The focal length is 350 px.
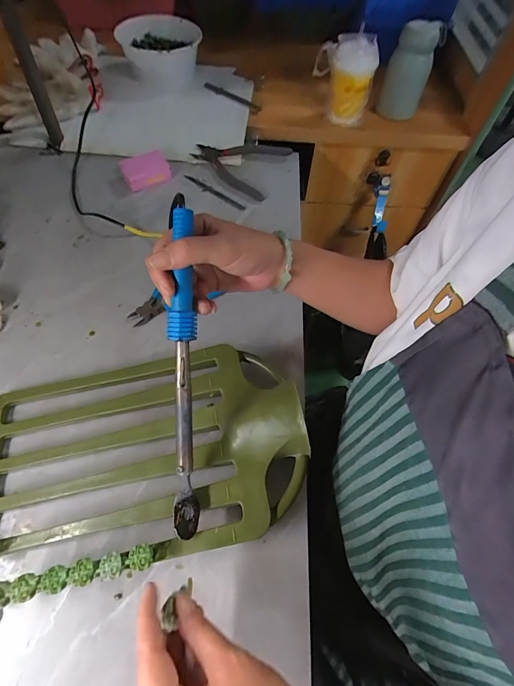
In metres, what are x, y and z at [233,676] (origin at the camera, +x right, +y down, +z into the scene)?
(-0.014, 0.203, 0.215)

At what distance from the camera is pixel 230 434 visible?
35.6cm

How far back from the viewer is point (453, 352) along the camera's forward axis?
237 mm

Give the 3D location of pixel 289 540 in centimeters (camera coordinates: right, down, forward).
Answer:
(3.2, 19.4, 34.6)

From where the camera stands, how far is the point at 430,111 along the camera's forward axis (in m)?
0.744

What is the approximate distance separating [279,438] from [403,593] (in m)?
0.179

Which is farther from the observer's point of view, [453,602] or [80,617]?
[80,617]

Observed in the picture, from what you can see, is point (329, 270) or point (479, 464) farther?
point (329, 270)

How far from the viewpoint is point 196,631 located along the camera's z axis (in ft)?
0.798

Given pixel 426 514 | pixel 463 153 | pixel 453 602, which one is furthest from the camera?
pixel 463 153

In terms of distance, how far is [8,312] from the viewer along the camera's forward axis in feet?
1.564

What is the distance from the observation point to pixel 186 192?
62.4 centimetres

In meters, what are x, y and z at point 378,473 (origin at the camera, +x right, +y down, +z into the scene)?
(0.105, 0.112, 0.304)

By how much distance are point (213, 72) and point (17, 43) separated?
0.410 metres

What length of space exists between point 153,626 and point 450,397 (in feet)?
0.833

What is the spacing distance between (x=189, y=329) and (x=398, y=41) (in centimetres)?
67.6

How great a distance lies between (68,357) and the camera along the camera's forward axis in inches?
17.69

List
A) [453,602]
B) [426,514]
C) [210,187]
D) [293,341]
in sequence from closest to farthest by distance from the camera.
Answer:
[453,602], [426,514], [293,341], [210,187]

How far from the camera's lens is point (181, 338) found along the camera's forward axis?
29.8cm

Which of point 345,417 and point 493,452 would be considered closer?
point 493,452

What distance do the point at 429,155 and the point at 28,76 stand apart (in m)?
0.774

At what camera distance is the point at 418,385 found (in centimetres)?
25.8

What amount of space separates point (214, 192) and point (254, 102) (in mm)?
273
